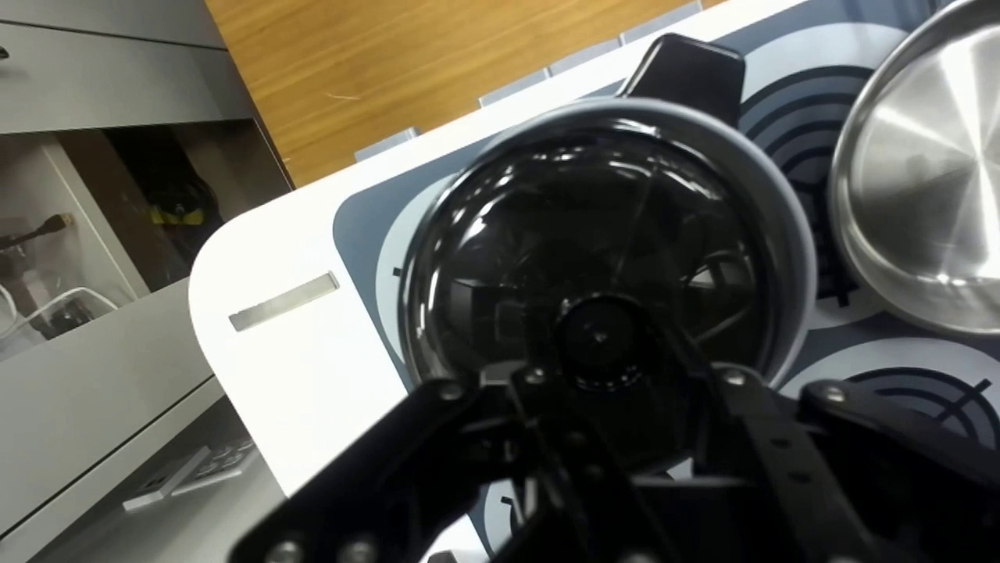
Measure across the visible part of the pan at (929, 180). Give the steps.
Actual size ≈ 9.7 cm
Edge pixels: (913, 31), (913, 320)
Size in pixels = 320 − 31 = 289 px
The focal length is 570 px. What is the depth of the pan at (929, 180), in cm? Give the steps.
Depth = focal length × actual size / size in pixels = 570 × 9.7 / 289 = 19.1 cm
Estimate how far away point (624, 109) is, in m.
0.159
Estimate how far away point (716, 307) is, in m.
0.166
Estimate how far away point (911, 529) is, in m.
0.104
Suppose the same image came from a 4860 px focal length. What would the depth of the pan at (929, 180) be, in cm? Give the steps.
Depth = focal length × actual size / size in pixels = 4860 × 9.7 / 289 = 163.1 cm
